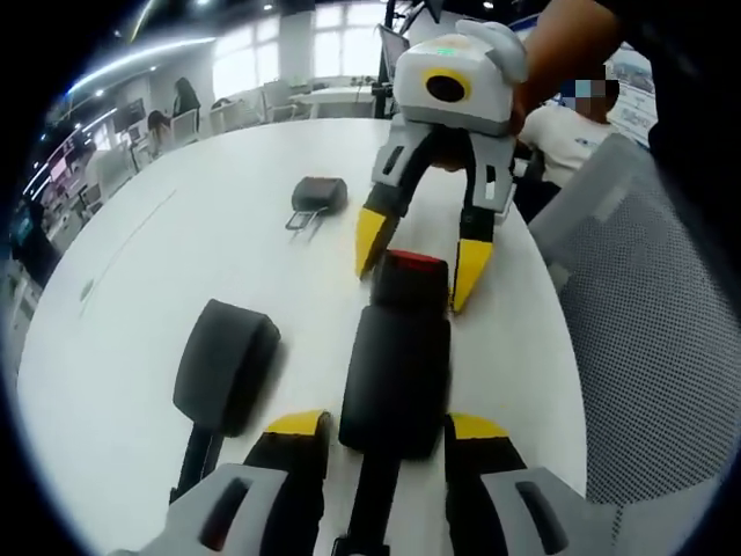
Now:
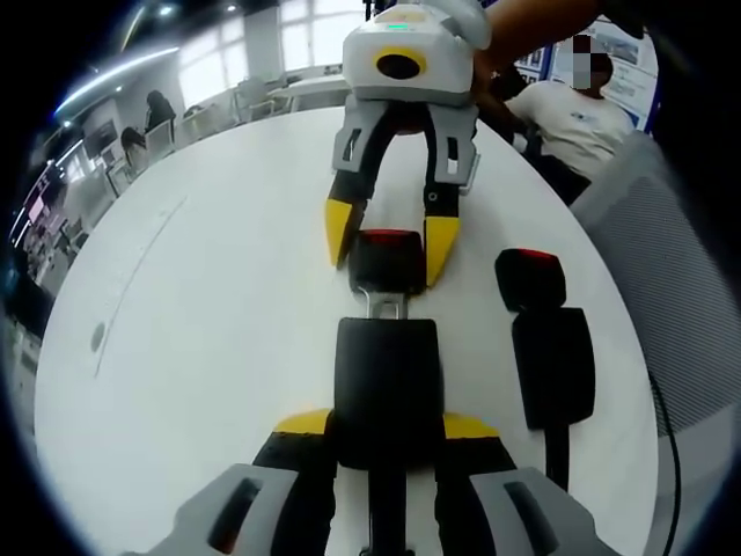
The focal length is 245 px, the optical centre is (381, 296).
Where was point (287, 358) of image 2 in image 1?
[184, 317]
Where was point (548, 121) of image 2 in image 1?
[551, 146]
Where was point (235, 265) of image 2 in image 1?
[183, 246]
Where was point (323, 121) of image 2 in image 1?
[312, 130]
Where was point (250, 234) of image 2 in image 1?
[202, 224]
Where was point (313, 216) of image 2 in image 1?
[249, 213]
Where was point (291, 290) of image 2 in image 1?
[207, 268]
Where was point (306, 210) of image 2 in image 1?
[247, 208]
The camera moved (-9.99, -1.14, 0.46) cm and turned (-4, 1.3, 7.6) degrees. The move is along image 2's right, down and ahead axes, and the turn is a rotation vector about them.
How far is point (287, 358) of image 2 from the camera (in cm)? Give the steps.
Same point in image 1: (184, 317)
Lens distortion: too large to triangulate
Estimated depth: about 14.3 cm
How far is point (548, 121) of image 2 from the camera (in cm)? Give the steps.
Same point in image 1: (551, 146)
Lens distortion: too large to triangulate
Estimated depth: about 59.9 cm
